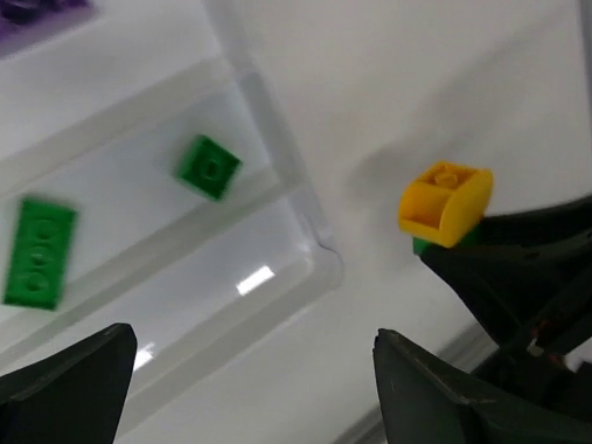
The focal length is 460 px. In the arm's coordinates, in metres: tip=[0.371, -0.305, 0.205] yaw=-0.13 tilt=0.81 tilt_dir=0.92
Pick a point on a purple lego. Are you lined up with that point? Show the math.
Purple lego: at (2, 26)
Going straight down, the gripper lands at: (134, 259)
Offset right in the picture ≈ -0.064 m
Offset up in the picture ≈ 0.121 m
Picture right, in the arm's axes = (cos(yaw), sin(yaw)) = (cos(-0.13), sin(-0.13)) = (0.992, -0.130)
Picture up, in the arm's axes = (-sin(yaw), cos(yaw)) = (0.130, 0.992)
Move = offset right * picture right + offset up * picture up = -0.064 * (0.992, -0.130) + 0.121 * (0.130, 0.992) = (-0.048, 0.128) m
New position = tip + move = (0.371, -0.305) + (-0.048, 0.128) = (0.323, -0.177) m
Distance to move = sqrt((-0.048)^2 + 0.128^2) = 0.137 m
Lined up (within 0.02 m)? 0.137 >= 0.02, so no
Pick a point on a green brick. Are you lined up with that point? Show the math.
Green brick: at (47, 222)
Going straight down, the gripper lands at: (134, 259)
Offset right in the picture ≈ -0.052 m
Offset up in the picture ≈ 0.026 m
Picture right, in the arm's axes = (cos(yaw), sin(yaw)) = (cos(-0.13), sin(-0.13)) = (0.992, -0.130)
Picture up, in the arm's axes = (-sin(yaw), cos(yaw)) = (0.130, 0.992)
Move = offset right * picture right + offset up * picture up = -0.052 * (0.992, -0.130) + 0.026 * (0.130, 0.992) = (-0.048, 0.033) m
New position = tip + move = (0.371, -0.305) + (-0.048, 0.033) = (0.323, -0.272) m
Distance to move = sqrt((-0.048)^2 + 0.033^2) = 0.058 m
Lined up (within 0.02 m)? 0.058 >= 0.02, so no
